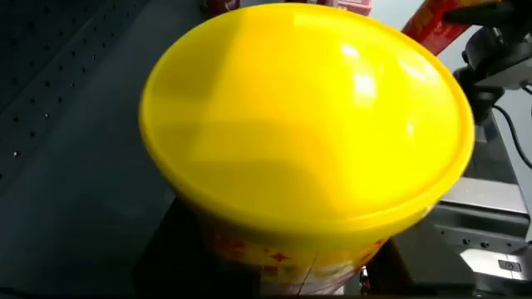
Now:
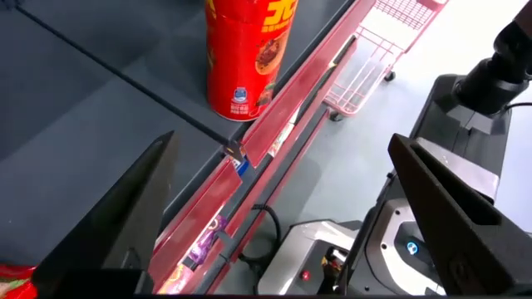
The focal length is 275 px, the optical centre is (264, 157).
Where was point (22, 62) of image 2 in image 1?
out of view
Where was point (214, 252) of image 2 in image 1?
out of view
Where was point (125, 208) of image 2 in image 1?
on the gripper
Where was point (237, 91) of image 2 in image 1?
out of view
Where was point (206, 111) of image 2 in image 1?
out of view
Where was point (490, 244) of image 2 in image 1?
on the gripper
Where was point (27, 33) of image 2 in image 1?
out of view
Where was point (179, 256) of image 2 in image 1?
out of view
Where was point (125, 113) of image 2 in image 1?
out of view
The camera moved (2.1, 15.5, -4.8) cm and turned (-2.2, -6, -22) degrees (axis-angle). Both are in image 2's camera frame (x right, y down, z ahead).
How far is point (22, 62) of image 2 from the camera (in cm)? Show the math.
Match in image 1: out of view, so can't triangulate
Depth by eye ≈ 26.2 cm
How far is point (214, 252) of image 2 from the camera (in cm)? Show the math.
Match in image 1: out of view, so can't triangulate
Depth by eye ≈ 60.9 cm
